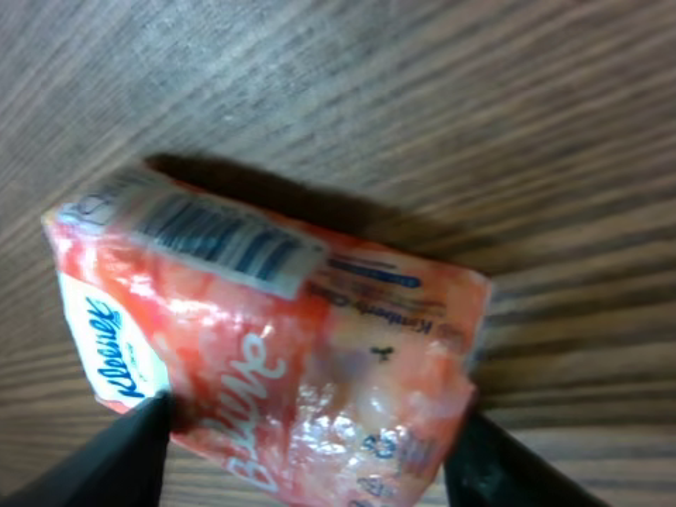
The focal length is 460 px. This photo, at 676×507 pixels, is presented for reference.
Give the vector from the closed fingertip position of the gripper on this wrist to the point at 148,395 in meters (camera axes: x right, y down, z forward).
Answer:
(-0.030, -0.007, -0.010)

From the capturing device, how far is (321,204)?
8.5 centimetres

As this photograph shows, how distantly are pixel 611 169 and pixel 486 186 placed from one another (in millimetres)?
17

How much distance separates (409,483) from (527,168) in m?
0.050

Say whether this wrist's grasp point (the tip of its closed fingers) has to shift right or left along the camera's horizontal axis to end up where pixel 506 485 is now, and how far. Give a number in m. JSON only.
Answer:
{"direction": "right", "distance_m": 0.031}

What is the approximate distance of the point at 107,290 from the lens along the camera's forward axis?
73 mm

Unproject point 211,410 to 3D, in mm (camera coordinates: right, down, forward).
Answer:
(-22, 27, 78)

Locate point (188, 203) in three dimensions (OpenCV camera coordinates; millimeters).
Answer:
(-26, -8, 76)

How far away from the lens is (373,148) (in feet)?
0.250

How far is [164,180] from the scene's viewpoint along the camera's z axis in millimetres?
82

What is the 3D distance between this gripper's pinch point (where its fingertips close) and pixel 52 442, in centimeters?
16.9

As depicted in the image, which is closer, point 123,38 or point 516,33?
point 516,33

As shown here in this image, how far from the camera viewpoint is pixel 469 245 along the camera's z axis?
7.9cm

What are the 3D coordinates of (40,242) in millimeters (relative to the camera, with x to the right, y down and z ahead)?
(-85, -3, 124)

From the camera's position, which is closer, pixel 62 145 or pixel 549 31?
pixel 549 31

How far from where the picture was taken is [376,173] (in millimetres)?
78

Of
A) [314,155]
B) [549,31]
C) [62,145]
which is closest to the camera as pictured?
[549,31]

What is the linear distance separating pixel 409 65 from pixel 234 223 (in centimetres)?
3.6

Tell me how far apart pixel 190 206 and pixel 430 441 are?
52 millimetres

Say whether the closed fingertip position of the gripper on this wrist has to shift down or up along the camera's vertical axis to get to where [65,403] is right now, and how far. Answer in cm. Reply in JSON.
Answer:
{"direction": "down", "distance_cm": 2.5}

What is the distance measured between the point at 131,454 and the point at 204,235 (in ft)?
0.124

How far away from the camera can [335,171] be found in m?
0.081

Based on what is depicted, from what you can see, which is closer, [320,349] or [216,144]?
[320,349]

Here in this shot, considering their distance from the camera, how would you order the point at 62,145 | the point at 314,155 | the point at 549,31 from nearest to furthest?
the point at 549,31
the point at 314,155
the point at 62,145

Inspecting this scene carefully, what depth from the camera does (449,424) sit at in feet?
0.211

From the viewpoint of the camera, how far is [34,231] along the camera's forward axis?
0.402 feet

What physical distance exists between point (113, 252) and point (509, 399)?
3.07 inches
